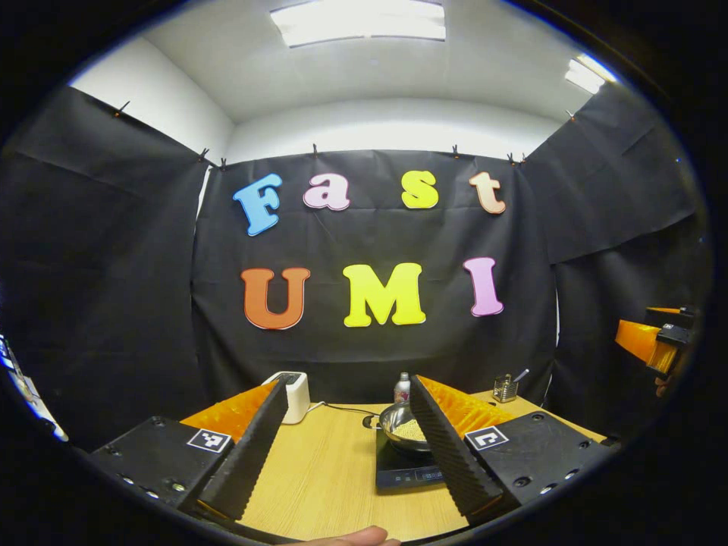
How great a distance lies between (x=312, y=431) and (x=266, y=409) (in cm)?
65.2

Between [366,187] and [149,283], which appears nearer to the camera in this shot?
[149,283]

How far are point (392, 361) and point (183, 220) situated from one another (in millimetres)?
1173

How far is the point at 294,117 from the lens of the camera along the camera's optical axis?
1.838 m

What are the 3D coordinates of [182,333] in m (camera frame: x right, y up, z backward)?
(-0.741, -0.279, -0.762)

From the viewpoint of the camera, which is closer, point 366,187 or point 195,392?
point 195,392

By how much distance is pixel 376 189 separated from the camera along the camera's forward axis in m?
1.114

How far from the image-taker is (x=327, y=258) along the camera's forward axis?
1.030 metres

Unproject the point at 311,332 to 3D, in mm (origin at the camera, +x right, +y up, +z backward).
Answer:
(-217, -280, -960)

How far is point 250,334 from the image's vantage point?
927mm

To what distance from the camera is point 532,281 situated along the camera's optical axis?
90.5cm

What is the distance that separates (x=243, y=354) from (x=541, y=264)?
4.637ft

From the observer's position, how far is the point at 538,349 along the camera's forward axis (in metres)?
0.807

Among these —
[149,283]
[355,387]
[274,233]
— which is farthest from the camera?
[274,233]

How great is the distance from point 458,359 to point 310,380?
631 mm

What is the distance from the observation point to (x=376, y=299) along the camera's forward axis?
3.289ft

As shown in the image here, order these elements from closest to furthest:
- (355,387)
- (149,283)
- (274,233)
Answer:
(149,283) < (355,387) < (274,233)

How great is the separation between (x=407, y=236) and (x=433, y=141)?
3.053ft

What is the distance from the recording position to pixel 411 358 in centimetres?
94.6

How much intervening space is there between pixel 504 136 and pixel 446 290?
161.1 cm

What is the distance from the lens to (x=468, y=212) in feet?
3.511

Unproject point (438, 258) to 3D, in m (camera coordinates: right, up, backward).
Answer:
(0.332, 0.071, -1.040)
